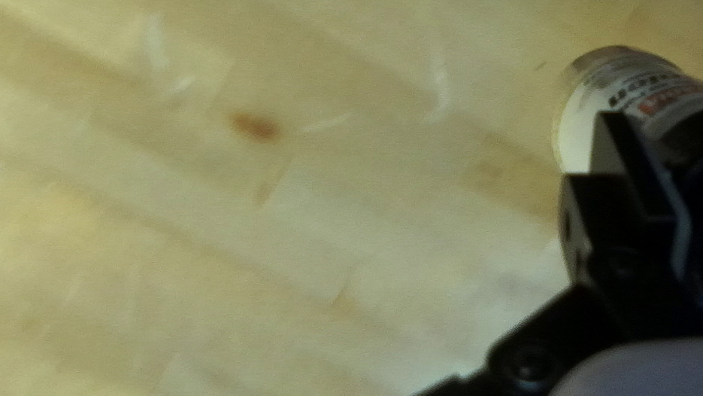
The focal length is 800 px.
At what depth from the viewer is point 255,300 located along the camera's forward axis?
1.302 feet

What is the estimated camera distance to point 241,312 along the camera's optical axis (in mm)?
398

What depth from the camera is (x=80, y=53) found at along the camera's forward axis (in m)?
0.351

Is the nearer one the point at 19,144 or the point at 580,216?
the point at 580,216

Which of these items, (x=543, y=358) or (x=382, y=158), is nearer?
(x=543, y=358)

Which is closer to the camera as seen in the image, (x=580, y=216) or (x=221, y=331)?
(x=580, y=216)

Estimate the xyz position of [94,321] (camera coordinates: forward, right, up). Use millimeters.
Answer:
(395, -120, -57)

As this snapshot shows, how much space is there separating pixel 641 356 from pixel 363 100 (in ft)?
0.967

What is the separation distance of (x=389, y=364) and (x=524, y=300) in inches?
3.02

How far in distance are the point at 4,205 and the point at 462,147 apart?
0.682 ft

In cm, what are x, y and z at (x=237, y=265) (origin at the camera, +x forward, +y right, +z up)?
(38.9, -5.3, -3.2)

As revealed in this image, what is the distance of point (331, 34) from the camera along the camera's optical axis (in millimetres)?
354

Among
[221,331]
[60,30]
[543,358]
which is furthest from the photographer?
[221,331]

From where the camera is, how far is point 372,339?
40.8cm

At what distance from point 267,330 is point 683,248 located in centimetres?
30.4

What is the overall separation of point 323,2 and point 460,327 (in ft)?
0.585

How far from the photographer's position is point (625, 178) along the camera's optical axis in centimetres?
13.1

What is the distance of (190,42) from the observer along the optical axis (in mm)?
352

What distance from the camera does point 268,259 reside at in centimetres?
38.9

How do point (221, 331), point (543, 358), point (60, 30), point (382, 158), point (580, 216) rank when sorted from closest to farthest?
point (543, 358), point (580, 216), point (60, 30), point (382, 158), point (221, 331)

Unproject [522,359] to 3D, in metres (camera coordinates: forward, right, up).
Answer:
(0.106, 0.023, -0.022)

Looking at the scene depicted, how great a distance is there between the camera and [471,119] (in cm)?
37.1

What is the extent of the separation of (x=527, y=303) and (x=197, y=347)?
16.6cm
